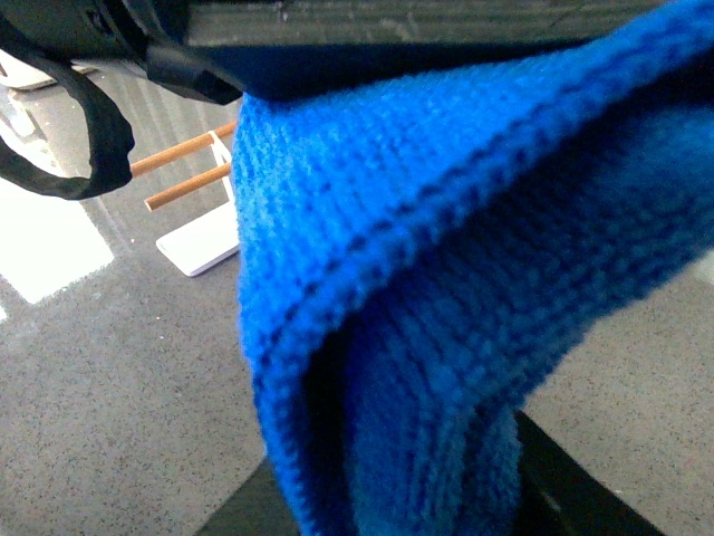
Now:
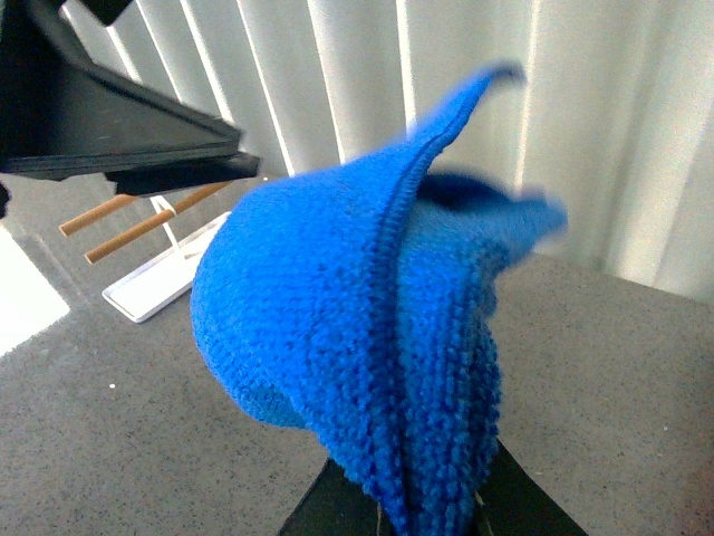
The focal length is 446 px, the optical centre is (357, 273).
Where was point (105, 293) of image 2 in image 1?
[158, 242]
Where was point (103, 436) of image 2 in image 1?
[150, 387]
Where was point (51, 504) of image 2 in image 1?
[97, 448]
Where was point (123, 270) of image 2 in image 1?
[177, 222]
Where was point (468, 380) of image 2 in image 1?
on the gripper
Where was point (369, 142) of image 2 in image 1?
hidden
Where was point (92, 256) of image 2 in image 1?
[151, 202]
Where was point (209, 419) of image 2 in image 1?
hidden
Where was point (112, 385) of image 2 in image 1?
[161, 337]
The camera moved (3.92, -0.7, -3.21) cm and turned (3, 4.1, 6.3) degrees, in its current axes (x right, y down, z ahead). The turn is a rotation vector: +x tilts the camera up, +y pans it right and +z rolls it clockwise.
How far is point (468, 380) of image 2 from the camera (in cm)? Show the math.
Same point in image 1: it moves with the camera, so can't triangulate
Estimated depth ≈ 6.8 cm
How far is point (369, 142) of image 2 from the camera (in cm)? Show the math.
Same point in image 1: hidden, so can't triangulate
Estimated depth ≈ 69.8 cm
